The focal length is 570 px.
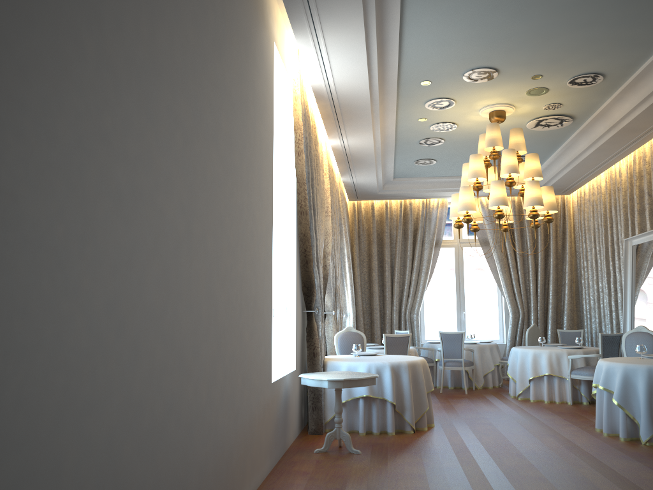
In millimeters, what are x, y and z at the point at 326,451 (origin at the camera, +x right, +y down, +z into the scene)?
(-3, 2099, 5754)

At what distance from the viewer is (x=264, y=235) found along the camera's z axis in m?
4.98

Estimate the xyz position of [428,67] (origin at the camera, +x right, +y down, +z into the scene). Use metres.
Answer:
(1.22, -2.12, 6.76)

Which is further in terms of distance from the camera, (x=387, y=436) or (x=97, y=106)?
(x=387, y=436)

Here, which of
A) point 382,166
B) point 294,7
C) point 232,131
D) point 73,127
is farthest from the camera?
point 382,166

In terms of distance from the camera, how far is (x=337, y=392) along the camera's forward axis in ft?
19.2

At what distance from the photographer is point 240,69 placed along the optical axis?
4242 millimetres

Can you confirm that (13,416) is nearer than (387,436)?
Yes

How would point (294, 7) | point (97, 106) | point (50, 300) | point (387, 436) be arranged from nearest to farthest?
point (50, 300)
point (97, 106)
point (294, 7)
point (387, 436)

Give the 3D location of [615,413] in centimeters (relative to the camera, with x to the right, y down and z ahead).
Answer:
(331, 193, 650)

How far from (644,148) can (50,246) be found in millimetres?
9669

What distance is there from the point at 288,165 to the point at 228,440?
3820 mm

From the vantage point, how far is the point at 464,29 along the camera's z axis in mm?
5884

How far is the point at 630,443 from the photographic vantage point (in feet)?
19.9

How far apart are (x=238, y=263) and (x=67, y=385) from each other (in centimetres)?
222

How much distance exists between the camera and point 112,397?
2181 millimetres

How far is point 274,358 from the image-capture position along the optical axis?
21.5ft

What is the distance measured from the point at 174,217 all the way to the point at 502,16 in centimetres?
431

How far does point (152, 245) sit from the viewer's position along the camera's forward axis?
8.46 ft

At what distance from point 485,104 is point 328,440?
505 cm

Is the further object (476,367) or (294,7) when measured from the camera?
(476,367)

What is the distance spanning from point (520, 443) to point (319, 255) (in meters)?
3.18

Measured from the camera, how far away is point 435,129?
29.3ft
